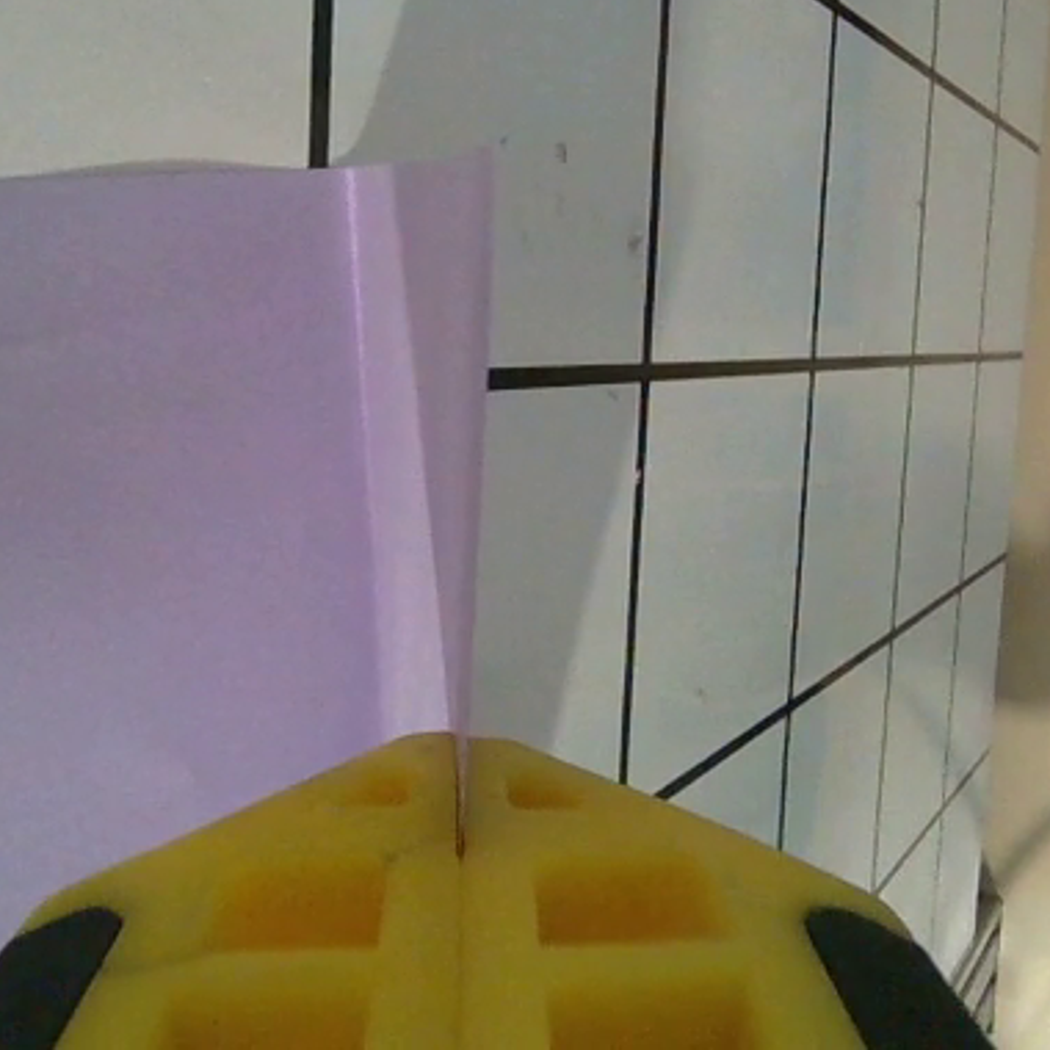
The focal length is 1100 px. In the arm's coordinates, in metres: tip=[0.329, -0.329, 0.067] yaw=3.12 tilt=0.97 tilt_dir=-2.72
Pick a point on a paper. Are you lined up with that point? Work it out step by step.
Paper: pixel (12, 523)
Going straight down, the gripper lands at: (63, 658)
Offset right in the image ≈ -0.006 m
Offset up in the image ≈ 0.017 m
Image right, in the arm's axes = (cos(yaw), sin(yaw)) = (cos(3.12), sin(3.12)) = (-1.000, 0.022)
Image up, in the arm's axes = (-sin(yaw), cos(yaw)) = (-0.022, -1.000)
Move = offset right × image right + offset up × image up = -0.006 × (-1.000, 0.022) + 0.017 × (-0.022, -1.000) = (0.006, -0.017) m
Goal = tip + move = (0.329, -0.329) + (0.006, -0.017) = (0.335, -0.346) m
Length of the move = √(0.006² + (-0.017)²) = 0.018 m
Lined up (within 0.02 m)? 0.018 < 0.02, so yes
